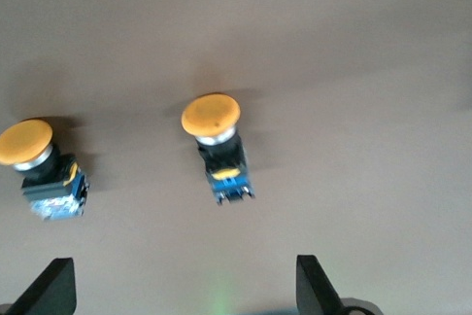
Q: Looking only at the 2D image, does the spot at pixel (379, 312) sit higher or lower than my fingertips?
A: In the 2D image, the spot at pixel (379, 312) appears lower than the fingertips.
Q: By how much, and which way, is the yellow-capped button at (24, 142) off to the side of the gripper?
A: It comes to 4.5 in to the left.
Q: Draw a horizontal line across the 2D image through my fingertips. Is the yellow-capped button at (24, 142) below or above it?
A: In the 2D image, the yellow-capped button at (24, 142) is above the fingertips.
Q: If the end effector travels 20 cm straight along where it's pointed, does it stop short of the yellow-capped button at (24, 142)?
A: nope
